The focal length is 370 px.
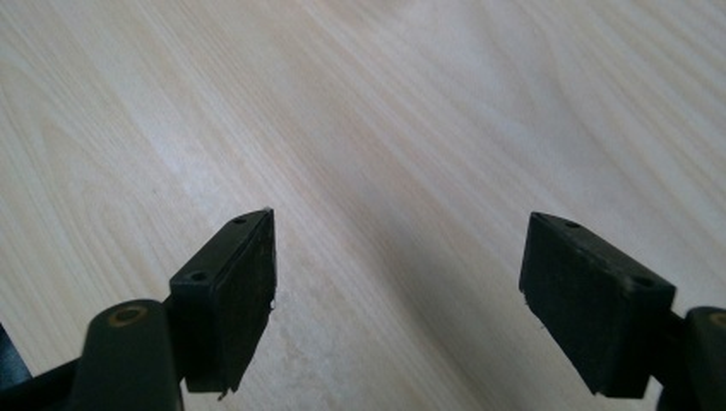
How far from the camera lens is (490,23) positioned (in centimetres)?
15.4

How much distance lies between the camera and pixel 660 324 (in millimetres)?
62

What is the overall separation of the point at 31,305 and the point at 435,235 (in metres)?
0.19

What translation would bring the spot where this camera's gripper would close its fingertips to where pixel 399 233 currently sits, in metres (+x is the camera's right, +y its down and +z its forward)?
(0.006, 0.005, 0.040)

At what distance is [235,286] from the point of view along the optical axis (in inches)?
2.80

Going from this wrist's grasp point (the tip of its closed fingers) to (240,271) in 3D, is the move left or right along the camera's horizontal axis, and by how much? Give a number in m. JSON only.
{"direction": "left", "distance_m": 0.033}

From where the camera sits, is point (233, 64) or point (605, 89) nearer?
point (605, 89)

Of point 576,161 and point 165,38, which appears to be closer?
point 576,161

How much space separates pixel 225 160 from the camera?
0.541 ft

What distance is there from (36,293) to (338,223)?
0.477ft

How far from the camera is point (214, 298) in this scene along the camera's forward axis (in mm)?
64

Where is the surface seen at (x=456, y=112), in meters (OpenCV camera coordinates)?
(0.038, -0.038, 0.152)

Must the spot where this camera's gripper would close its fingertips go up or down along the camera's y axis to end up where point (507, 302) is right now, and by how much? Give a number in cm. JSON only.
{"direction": "down", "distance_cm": 3.2}

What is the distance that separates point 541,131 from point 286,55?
112 millimetres

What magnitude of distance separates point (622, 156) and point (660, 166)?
14mm

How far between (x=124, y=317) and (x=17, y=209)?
168mm

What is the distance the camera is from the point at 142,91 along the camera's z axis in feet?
0.56

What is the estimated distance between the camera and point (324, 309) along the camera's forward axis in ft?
0.51

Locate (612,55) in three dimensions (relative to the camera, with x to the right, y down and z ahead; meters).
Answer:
(0.098, -0.059, 0.145)

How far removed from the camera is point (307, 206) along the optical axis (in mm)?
158

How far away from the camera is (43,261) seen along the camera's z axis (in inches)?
6.77

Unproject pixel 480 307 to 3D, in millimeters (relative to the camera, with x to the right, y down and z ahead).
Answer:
(46, 40, 146)

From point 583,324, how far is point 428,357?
3.38 inches

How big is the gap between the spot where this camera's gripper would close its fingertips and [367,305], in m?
0.05

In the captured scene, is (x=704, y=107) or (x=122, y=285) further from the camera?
(x=122, y=285)
